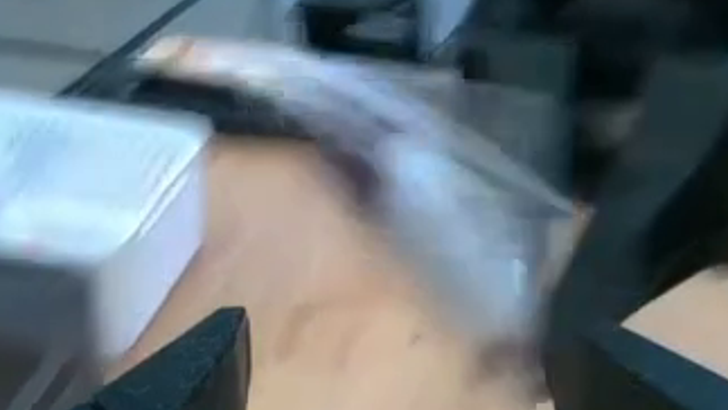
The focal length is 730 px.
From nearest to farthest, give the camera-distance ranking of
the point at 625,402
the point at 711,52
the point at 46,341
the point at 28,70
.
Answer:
the point at 625,402
the point at 711,52
the point at 46,341
the point at 28,70

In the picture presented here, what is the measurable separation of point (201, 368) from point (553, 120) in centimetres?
11.2

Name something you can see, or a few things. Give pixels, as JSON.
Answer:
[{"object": "wrapped toothbrush", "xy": [386, 194]}]

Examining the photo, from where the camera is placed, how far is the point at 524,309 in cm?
14.2

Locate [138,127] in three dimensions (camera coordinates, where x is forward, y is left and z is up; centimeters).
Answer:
(48.5, 15.3, 5.3)

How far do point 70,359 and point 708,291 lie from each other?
391mm

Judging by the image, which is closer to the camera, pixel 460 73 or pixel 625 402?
pixel 625 402

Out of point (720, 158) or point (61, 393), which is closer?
point (720, 158)

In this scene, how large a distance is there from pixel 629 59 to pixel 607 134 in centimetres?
1.9

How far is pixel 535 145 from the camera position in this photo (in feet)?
0.55

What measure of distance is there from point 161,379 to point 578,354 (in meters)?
0.05

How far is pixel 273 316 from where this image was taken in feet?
1.49

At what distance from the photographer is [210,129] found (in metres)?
0.64

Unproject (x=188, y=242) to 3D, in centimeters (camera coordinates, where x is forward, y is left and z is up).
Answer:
(47.7, 11.7, -2.4)

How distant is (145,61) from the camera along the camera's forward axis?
704 millimetres

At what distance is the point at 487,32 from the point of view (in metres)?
0.18

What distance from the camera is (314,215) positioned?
54.2cm

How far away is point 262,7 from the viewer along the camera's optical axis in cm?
315.1
